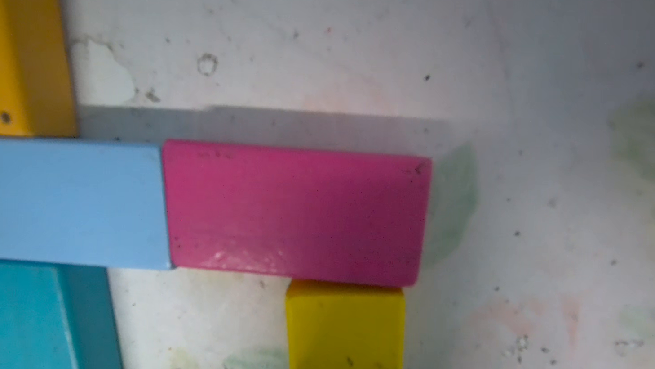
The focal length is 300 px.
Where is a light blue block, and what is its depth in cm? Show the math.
Pixel: (29, 199)
Opposite edges: (41, 260), (48, 139)
Size in the image = sqrt((48 - 41)**2 + (260 - 139)**2) = 121 px
Physical size ~ 2.8 cm
Depth = focal length * physical size / size in the image = 300 * 2.8 / 121 = 6.9 cm
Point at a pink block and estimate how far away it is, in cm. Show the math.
Pixel: (308, 214)
Opposite edges: (166, 205), (424, 223)
Size in the image = sqrt((424 - 166)**2 + (223 - 205)**2) = 259 px
Physical size ~ 5.9 cm
Depth = focal length * physical size / size in the image = 300 * 5.9 / 259 = 6.8 cm
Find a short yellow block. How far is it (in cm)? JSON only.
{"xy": [344, 321], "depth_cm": 7.5}
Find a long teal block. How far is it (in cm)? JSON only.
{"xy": [42, 308], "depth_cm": 8.1}
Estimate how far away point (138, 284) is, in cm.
9.3
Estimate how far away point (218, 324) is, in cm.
9.5
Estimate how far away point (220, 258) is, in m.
0.072
